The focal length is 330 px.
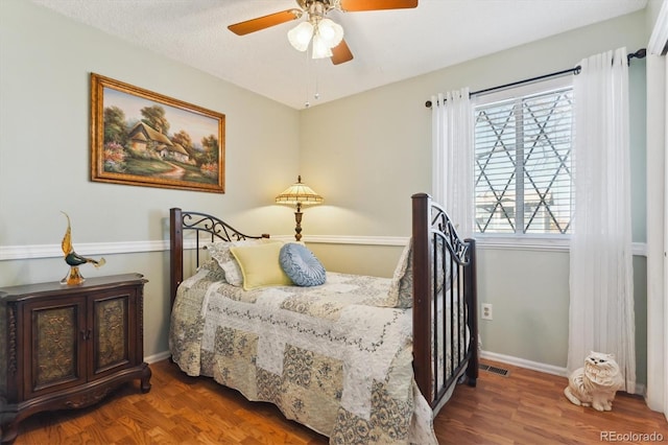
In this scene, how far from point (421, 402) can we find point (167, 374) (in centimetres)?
195

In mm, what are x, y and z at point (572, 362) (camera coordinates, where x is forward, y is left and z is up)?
(2258, -1633, -961)

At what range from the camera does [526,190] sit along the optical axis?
8.43 feet

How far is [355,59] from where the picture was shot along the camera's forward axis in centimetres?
272

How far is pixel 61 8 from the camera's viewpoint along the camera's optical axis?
6.94 ft

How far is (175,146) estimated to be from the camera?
2.78 m

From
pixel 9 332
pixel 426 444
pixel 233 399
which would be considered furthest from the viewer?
pixel 233 399

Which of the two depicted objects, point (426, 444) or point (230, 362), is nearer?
point (426, 444)

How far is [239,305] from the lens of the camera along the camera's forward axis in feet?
6.95

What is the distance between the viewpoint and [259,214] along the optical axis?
349cm

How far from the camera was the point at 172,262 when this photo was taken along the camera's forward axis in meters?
2.59

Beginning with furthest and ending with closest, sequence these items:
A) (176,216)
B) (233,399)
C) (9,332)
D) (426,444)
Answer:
(176,216) → (233,399) → (9,332) → (426,444)

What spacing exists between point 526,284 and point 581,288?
36 centimetres

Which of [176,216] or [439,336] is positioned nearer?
[439,336]

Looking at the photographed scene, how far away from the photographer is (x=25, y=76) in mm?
2033

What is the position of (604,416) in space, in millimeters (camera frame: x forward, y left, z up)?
(1868, -1535, -1097)

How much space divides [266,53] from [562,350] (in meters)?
3.18

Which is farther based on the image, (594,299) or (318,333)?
(594,299)

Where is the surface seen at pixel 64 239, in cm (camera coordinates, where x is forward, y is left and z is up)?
(199, 163, -10)

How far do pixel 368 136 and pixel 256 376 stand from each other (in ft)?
7.97

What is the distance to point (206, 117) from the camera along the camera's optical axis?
117 inches

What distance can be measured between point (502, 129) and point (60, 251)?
3339 mm

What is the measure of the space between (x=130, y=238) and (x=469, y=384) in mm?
2665
